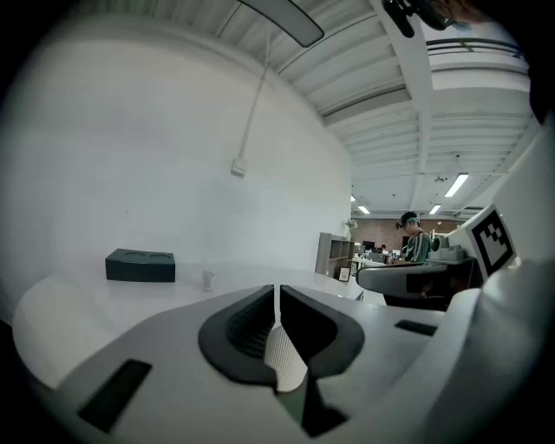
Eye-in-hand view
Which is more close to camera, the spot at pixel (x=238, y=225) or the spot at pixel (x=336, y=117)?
the spot at pixel (x=238, y=225)
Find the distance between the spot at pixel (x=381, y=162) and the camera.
2.10 m
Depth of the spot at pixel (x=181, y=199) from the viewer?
0.54 m
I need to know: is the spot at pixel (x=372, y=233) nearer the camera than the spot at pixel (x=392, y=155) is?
no
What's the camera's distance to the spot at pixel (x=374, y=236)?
4.71 m
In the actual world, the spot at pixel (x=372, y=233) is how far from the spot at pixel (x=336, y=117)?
5.03 m
